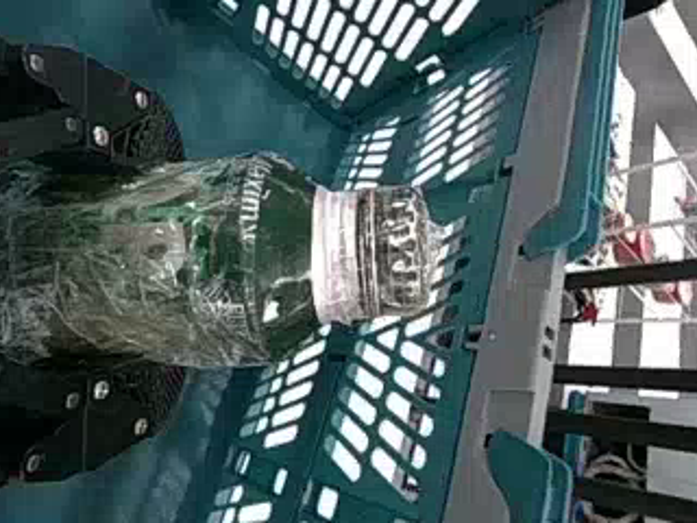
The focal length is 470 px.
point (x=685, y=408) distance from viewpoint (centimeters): 155.4
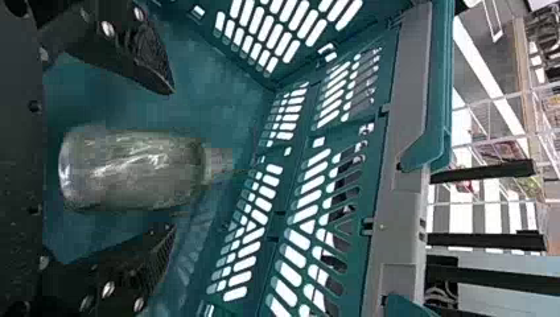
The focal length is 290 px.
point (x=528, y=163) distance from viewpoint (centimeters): 60.0
